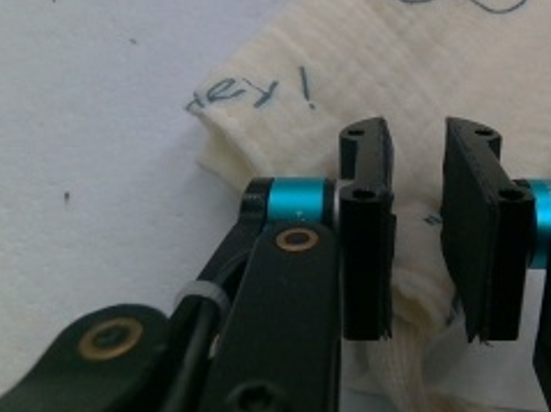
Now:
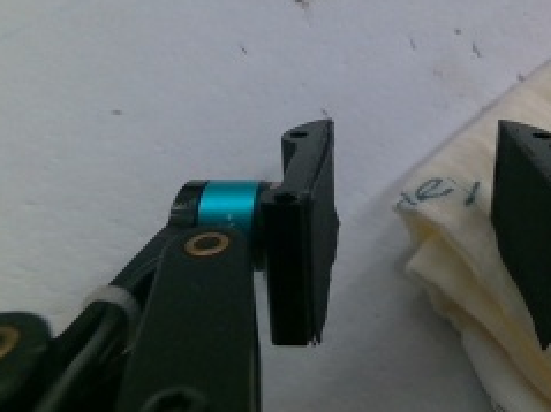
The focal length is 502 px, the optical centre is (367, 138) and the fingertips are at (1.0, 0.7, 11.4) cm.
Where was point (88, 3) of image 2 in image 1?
out of view
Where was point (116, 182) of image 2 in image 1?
out of view
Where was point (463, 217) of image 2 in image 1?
[251, 120]
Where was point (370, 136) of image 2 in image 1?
[178, 55]
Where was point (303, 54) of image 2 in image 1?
out of view
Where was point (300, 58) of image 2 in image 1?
out of view
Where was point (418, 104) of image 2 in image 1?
[230, 17]
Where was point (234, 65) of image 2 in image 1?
[42, 15]
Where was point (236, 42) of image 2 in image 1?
out of view
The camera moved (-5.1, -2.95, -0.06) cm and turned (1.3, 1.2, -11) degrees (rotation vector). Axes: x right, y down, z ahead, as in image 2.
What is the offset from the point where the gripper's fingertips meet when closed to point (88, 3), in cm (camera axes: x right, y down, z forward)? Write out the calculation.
Same point in image 1: out of view, so can't triangulate
Estimated depth ~ 14.9 cm
Right of the camera = (x - centre x) * depth / focal length = (88 - 367) * 14.9 / 502 = -8.3 cm
Down from the camera = (y - centre y) * depth / focal length = (3 - 138) * 14.9 / 502 = -4.0 cm
From the fingertips = (right, down, depth) - fingertips = (-8.3, -4.0, 14.9) - (1.0, 0.7, 11.4) = (-9.3, -4.7, 3.5) cm
Is that point where the fingertips would close? no
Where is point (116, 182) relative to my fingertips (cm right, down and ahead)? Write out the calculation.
Same point in image 1: out of view, so can't triangulate
Estimated depth ~ 12.2 cm
Right of the camera = (x - centre x) * depth / focal length = (116 - 367) * 12.2 / 502 = -6.1 cm
Down from the camera = (y - centre y) * depth / focal length = (182 - 138) * 12.2 / 502 = 1.1 cm
From the fingertips = (right, down, depth) - fingertips = (-6.1, 1.1, 12.2) - (1.0, 0.7, 11.4) = (-7.1, 0.4, 0.8) cm
Is that point where the fingertips would close? no
